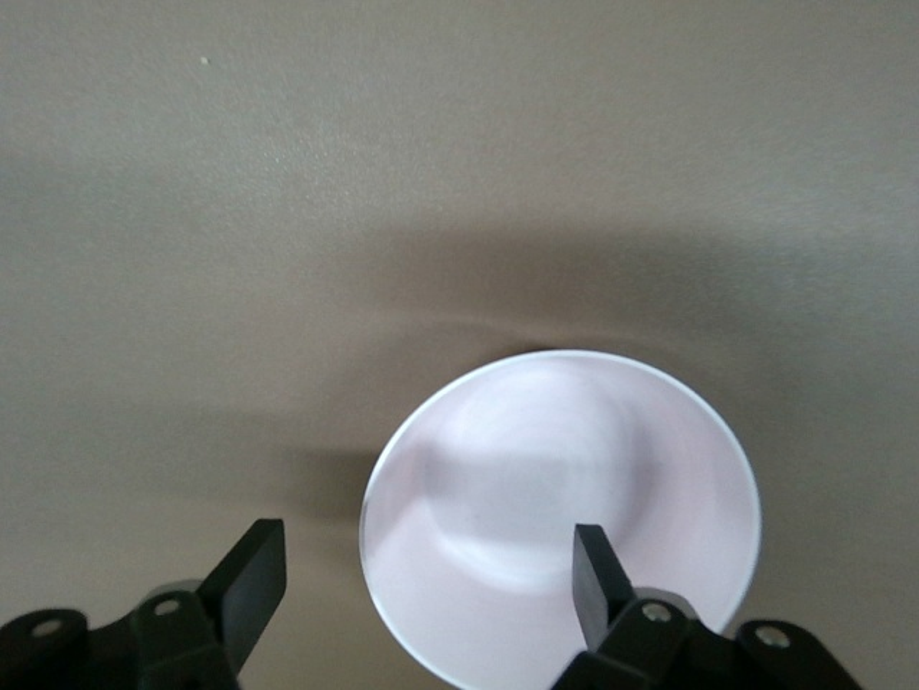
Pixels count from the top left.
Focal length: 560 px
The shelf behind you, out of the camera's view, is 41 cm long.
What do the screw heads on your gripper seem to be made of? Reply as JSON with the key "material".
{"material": "metal"}
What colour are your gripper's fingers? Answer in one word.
Black
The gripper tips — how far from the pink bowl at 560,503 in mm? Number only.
60
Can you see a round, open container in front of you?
Yes, there is a round, open container in view.
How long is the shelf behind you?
The shelf behind you is 41 cm long.
